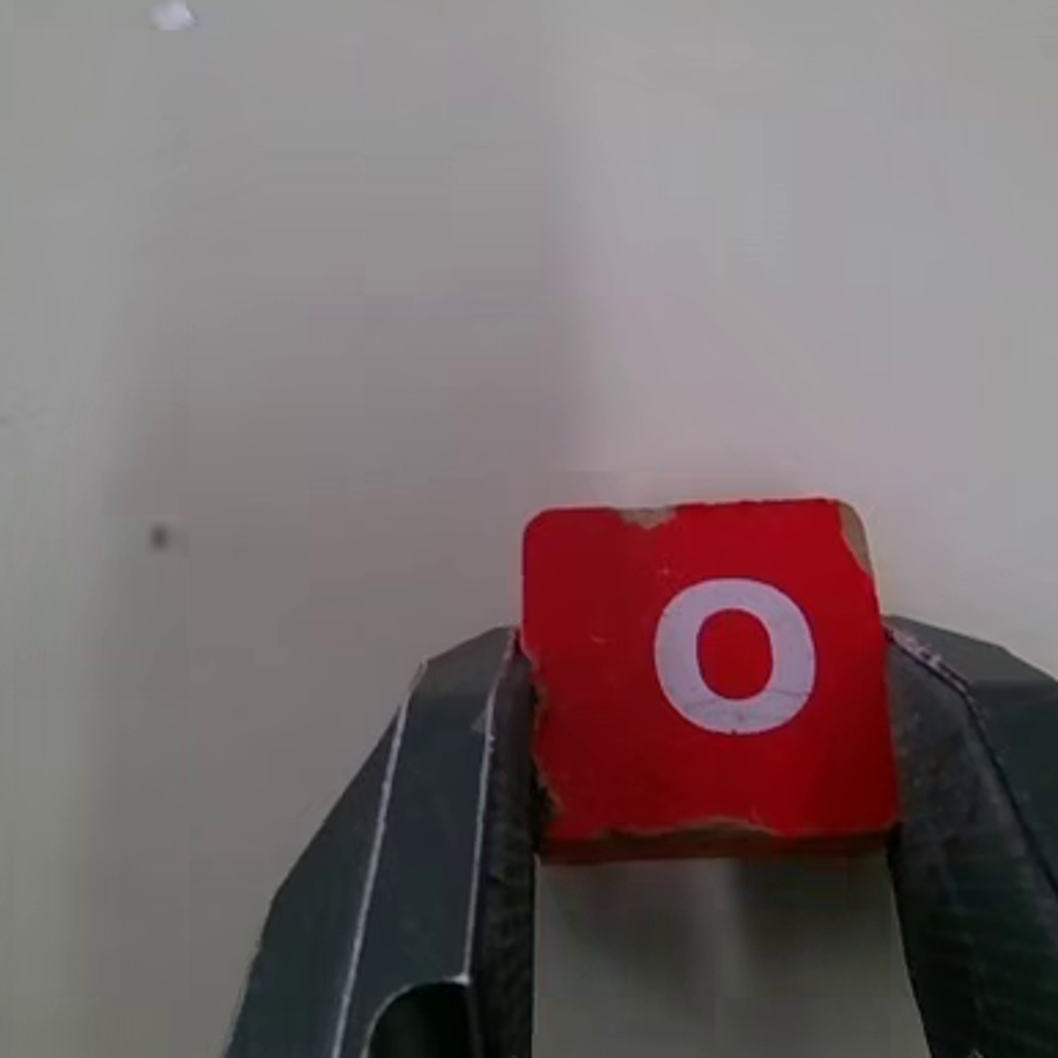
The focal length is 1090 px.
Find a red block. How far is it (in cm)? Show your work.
Position in the image: (700, 637)
Opposite edges: (699, 504), (714, 852)
Apparent size = √((714 − 699)² + (852 − 504)²) = 348 px
Real size ≈ 3.1 cm
Depth = focal length × real size ÷ apparent size = 1090 × 3.1 ÷ 348 = 9.7 cm
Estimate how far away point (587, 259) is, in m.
0.121
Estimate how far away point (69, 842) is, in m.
0.098
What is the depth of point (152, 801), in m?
0.100
